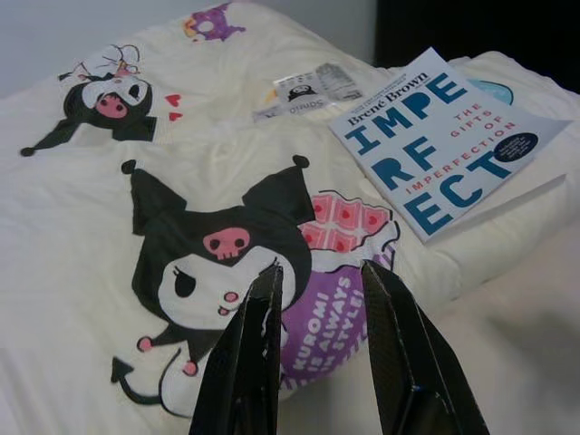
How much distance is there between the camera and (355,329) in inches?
11.36

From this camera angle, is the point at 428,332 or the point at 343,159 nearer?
the point at 428,332

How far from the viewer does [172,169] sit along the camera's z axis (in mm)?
364

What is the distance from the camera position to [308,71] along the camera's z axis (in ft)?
1.686

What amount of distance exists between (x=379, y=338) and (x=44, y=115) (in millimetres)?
649

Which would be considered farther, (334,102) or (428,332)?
(334,102)

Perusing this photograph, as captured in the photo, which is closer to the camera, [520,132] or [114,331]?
[114,331]

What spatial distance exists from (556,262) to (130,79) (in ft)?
2.073

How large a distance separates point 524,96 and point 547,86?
0.108 ft

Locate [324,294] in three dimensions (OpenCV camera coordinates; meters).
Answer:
(0.023, 0.058, 0.283)

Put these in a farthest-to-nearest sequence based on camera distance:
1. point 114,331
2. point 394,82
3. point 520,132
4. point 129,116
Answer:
point 129,116
point 394,82
point 520,132
point 114,331

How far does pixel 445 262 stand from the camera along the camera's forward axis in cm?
31.5

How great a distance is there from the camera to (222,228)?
0.320 m

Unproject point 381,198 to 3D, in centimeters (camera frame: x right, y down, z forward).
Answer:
(8.1, -1.9, 34.9)

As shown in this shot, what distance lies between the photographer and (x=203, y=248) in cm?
30.6

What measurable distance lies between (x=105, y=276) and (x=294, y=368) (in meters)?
0.168

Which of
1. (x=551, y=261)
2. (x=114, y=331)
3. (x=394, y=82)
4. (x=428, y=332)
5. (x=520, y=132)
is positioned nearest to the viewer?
(x=428, y=332)

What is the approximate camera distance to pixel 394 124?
39.7 centimetres

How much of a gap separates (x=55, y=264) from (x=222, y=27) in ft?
1.707

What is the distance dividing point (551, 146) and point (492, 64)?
149 millimetres

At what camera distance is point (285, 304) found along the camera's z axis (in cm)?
27.5

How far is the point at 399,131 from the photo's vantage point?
388mm

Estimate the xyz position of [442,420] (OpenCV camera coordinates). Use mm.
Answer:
(26, 35, 64)
